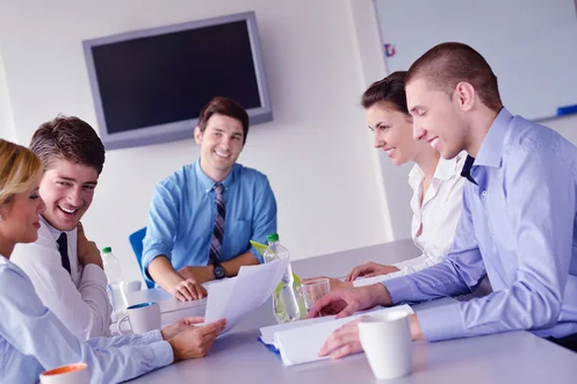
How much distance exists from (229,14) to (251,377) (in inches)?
153

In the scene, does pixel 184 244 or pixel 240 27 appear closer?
pixel 184 244

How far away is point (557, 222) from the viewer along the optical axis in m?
1.50

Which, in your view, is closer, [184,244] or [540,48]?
[184,244]

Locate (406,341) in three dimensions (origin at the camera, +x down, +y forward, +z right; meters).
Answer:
(0.24, 1.22, 0.19)

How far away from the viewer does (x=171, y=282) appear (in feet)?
9.58

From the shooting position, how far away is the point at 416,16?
5023mm

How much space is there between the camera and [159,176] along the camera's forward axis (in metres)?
4.98

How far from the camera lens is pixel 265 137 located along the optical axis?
16.6 feet

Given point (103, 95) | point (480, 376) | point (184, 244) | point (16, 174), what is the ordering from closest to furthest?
point (480, 376)
point (16, 174)
point (184, 244)
point (103, 95)

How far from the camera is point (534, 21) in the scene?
511 cm

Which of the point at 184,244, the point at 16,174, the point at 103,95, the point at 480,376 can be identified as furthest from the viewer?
the point at 103,95

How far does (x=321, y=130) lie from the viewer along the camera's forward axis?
512 cm

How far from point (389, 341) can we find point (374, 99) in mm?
1677

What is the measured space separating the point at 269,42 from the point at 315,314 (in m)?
3.55

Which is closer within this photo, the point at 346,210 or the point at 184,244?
the point at 184,244

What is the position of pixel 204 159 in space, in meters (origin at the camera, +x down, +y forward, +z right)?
(-0.15, 3.50, -0.38)

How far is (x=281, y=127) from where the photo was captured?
5.09m

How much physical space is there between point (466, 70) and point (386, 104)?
0.97m

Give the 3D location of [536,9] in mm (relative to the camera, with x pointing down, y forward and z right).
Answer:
(-1227, 5118, 1672)

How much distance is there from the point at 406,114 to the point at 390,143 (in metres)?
0.12

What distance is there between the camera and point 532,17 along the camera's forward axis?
5102 millimetres

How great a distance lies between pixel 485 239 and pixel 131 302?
1.50m
